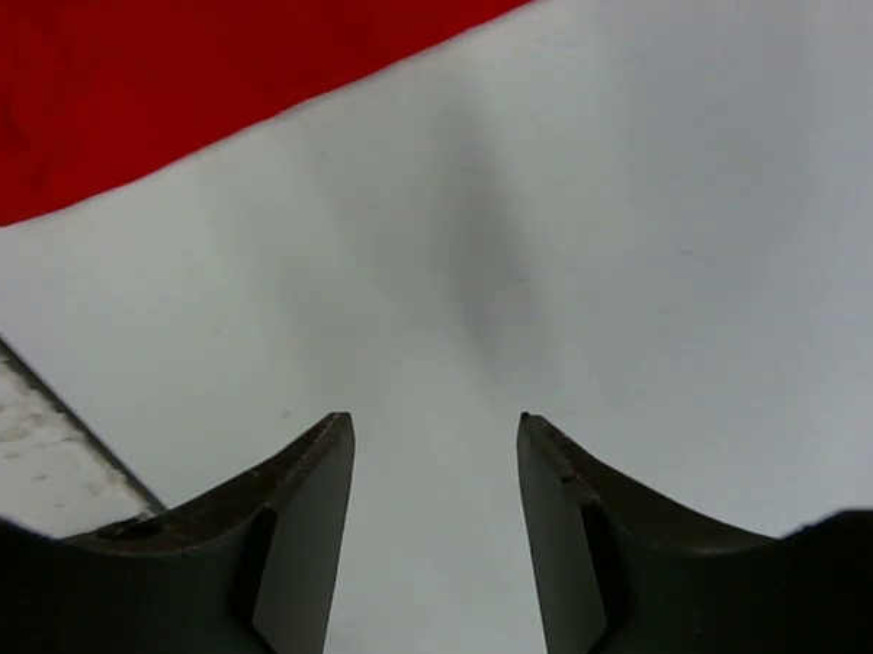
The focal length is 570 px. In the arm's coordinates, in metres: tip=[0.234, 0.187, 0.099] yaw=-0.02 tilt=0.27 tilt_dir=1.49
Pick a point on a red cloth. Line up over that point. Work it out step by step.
Red cloth: at (96, 90)
Spot straight below the gripper: (430, 265)
Gap right in the image ≈ -0.113 m
Gap up in the image ≈ 0.068 m
Image right, in the arm's axes = (cos(yaw), sin(yaw)) = (cos(-0.02), sin(-0.02)) = (1.000, -0.020)
Image up, in the arm's axes = (-sin(yaw), cos(yaw)) = (0.020, 1.000)
Move = gap right × image right + gap up × image up = -0.113 × (1.000, -0.020) + 0.068 × (0.020, 1.000) = (-0.112, 0.070) m
Goal = tip + move = (0.234, 0.187) + (-0.112, 0.070) = (0.122, 0.257) m
Length of the move = √((-0.112)² + 0.070²) = 0.132 m
Lined up before the move (within 0.02 m)? 0.132 ≥ 0.02, so no
